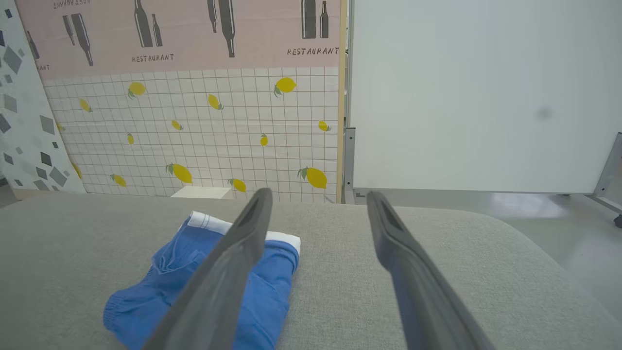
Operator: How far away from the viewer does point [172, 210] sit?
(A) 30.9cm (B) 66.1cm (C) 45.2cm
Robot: C
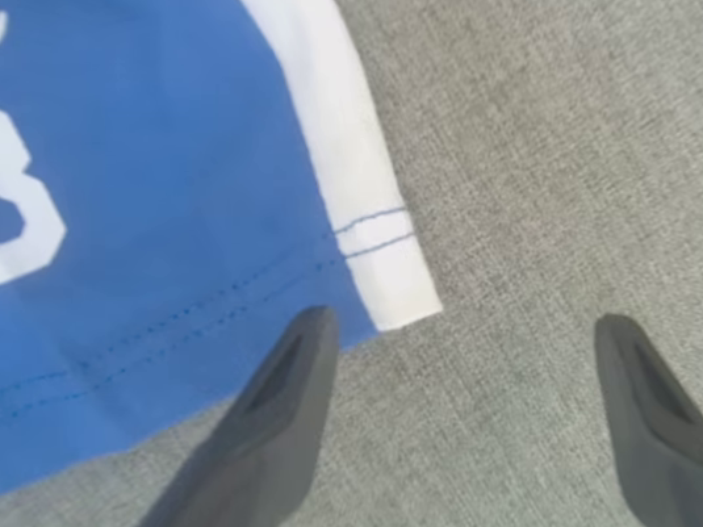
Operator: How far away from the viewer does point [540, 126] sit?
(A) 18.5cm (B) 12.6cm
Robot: B
